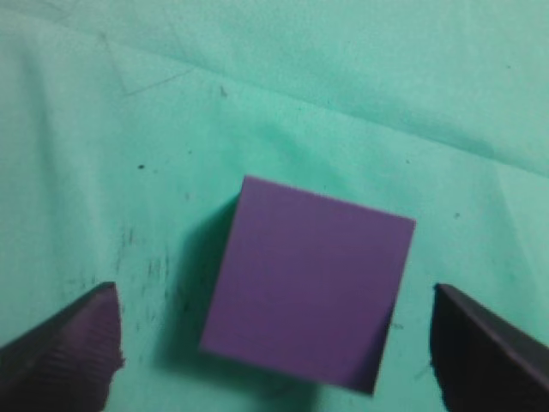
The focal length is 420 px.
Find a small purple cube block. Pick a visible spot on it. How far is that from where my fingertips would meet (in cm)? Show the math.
Where the fingertips would meet: pixel (272, 278), depth ≈ 12.1 cm
Small purple cube block: pixel (308, 293), depth ≈ 13.5 cm
Forward = object depth - fingertip depth = 13.5 - 12.1 = 1.4 cm
Right of the fingertips ≈ 1.1 cm
Down from the fingertips ≈ 0.7 cm
Total distance = √(forward² + right² + down²) = √(1.4² + 1.1² + 0.7²) = 1.9 cm
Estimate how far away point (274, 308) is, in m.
0.135
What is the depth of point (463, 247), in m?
0.192
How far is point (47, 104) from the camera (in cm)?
19.8
